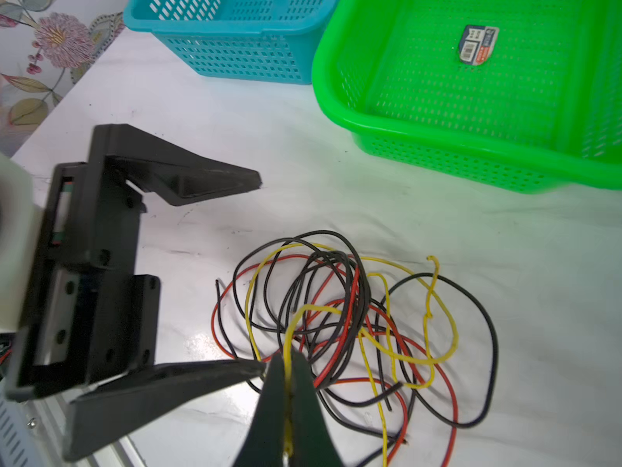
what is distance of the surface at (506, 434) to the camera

22 cm

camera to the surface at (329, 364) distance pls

21 cm

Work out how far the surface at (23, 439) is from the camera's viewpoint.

28 cm

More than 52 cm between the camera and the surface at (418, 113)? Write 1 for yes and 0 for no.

0

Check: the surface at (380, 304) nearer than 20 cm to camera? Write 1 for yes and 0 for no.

0

